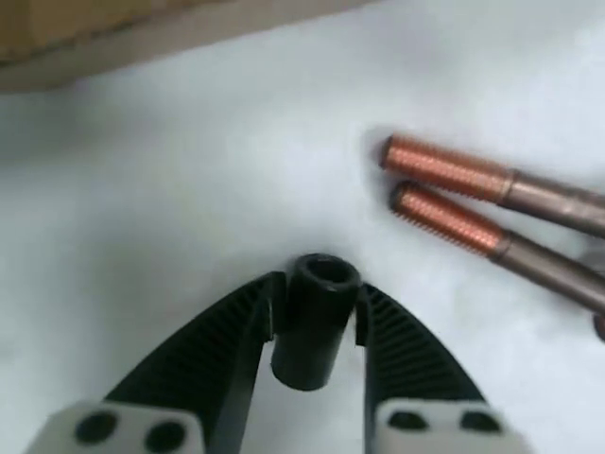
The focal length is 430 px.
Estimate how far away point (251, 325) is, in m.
0.10
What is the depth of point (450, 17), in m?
0.09
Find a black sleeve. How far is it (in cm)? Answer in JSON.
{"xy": [314, 331], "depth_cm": 11.3}
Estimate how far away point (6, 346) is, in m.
0.14
